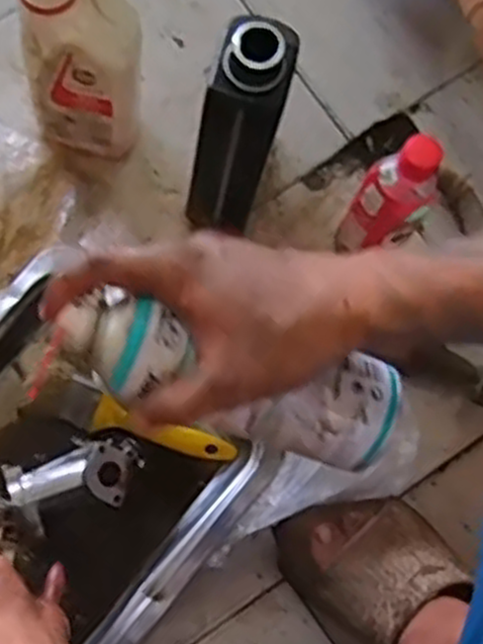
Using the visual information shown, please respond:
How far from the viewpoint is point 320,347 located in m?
0.372

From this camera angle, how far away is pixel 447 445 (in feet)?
2.419

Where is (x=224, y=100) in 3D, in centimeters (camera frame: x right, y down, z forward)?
(-1.4, -15.3, 60.1)

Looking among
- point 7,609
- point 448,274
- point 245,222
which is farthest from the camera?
point 245,222

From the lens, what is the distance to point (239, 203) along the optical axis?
747mm

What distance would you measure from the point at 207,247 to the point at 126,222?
0.382 metres

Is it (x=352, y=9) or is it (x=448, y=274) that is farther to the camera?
(x=352, y=9)

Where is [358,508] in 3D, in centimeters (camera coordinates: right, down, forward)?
(10.2, 16.2, 68.6)

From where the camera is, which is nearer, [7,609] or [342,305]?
[342,305]

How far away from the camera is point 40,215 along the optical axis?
761mm

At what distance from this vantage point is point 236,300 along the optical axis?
1.251ft

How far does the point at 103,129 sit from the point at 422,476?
0.428 metres

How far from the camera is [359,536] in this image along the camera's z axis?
65.1cm

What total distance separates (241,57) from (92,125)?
8.35 inches

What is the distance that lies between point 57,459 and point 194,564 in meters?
0.146

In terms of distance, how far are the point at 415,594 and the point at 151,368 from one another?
0.339 m

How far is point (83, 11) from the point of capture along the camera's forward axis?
640 millimetres

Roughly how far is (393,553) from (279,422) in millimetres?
284

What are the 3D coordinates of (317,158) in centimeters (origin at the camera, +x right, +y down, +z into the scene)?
(7.1, -15.4, 83.0)

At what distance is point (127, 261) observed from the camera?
38.9cm

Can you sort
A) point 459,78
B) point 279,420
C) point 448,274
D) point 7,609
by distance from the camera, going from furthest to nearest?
point 459,78, point 7,609, point 279,420, point 448,274

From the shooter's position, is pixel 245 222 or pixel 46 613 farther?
pixel 245 222

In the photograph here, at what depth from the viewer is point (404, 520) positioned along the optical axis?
66.8 cm
